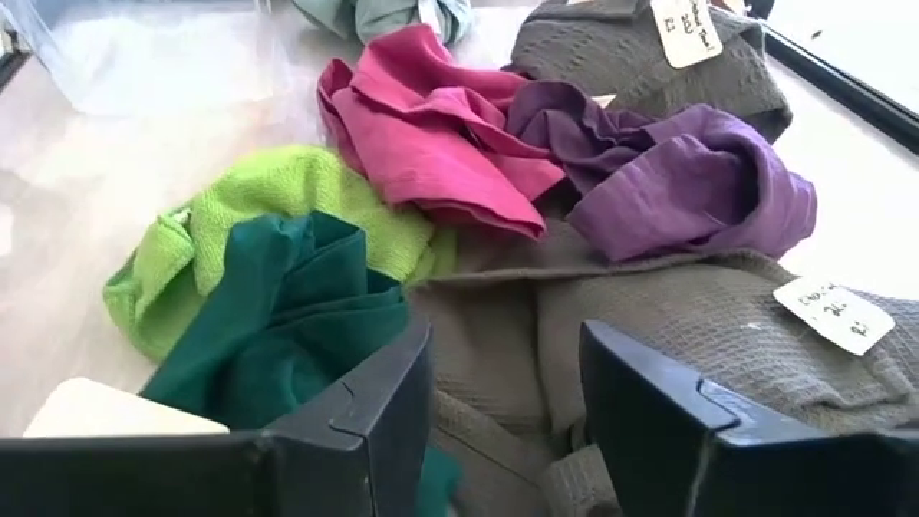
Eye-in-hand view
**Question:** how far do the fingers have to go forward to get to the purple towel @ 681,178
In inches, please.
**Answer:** 4.9 inches in the pointing direction.

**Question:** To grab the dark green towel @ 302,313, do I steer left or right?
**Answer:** For the dark green towel @ 302,313, it's left.

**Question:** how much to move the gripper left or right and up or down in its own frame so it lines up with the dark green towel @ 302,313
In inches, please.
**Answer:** It's 3.0 inches to the left and 1.2 inches down in the gripper's frame.

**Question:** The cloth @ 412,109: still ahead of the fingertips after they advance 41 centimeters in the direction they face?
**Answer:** no

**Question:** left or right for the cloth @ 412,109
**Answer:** Left.

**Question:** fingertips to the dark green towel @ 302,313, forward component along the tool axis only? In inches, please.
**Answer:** Roughly 2.8 inches.

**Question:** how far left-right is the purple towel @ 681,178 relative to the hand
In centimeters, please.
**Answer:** My estimate is 9.1 centimeters to the right.

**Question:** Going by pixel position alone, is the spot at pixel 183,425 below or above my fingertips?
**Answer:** In the photo, the spot at pixel 183,425 is below the fingertips.

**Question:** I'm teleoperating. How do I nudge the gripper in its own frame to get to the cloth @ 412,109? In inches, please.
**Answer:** Measured from the fingertips in gripper coordinates, the cloth @ 412,109 lies 1.6 inches to the left, 1.7 inches up and 7.0 inches forward.

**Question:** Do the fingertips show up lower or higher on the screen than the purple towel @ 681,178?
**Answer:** The fingertips are lower in the image.

